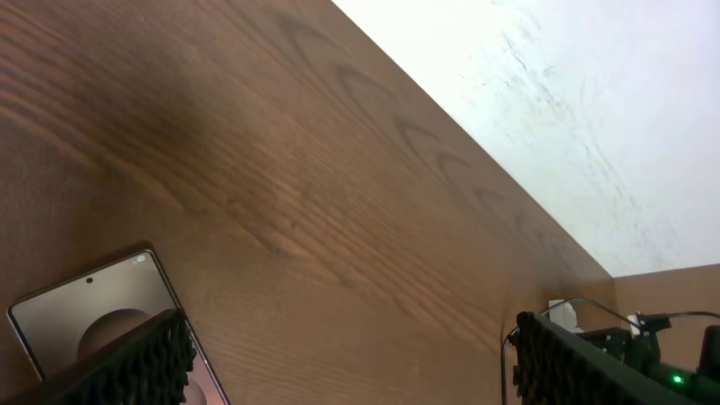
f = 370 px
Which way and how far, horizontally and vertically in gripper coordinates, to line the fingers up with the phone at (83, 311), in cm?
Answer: left by 16.9, down by 8.3
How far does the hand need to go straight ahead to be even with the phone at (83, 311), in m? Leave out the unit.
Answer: 0.097
